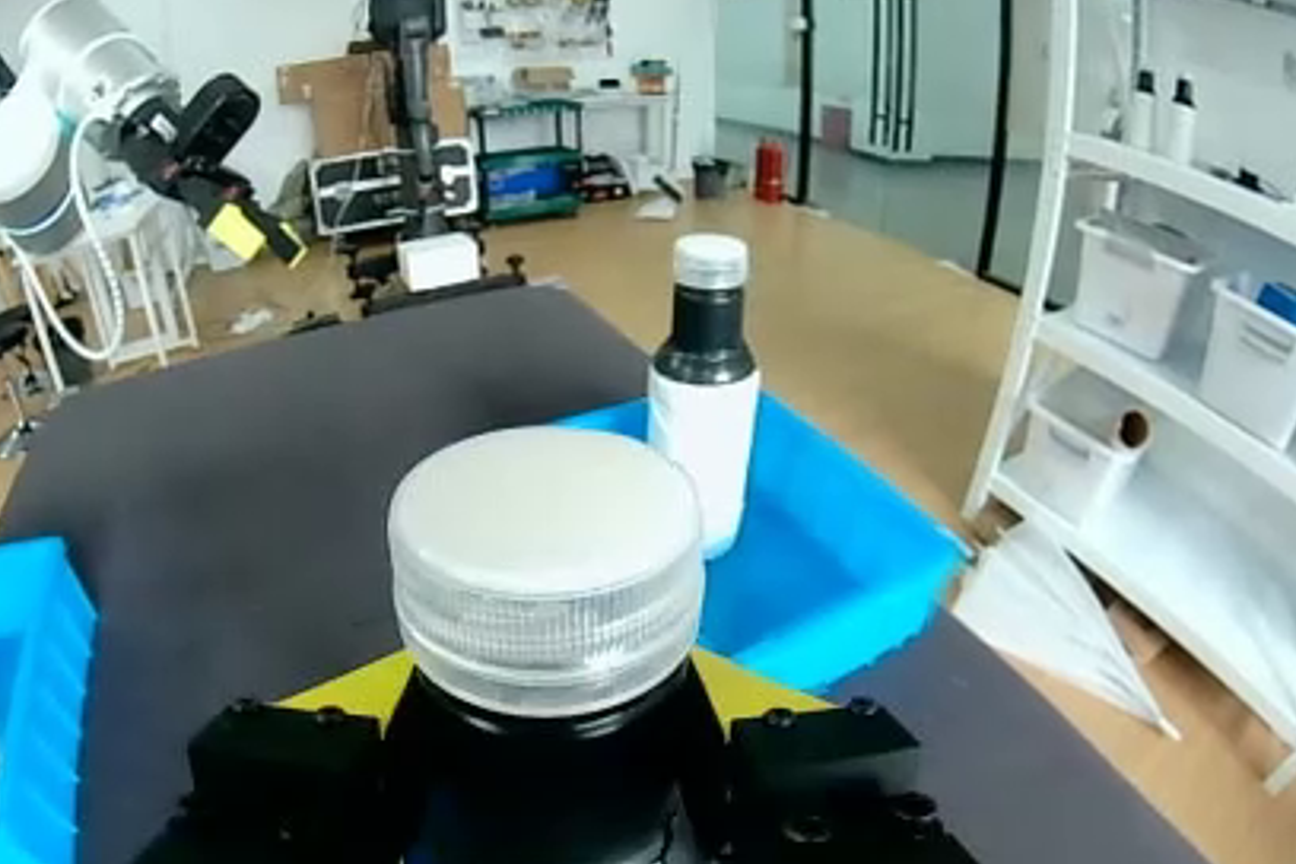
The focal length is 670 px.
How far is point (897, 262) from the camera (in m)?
3.371
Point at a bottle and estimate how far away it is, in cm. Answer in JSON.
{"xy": [703, 370], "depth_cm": 36.1}
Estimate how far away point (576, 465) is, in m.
0.093
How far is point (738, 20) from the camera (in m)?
4.394
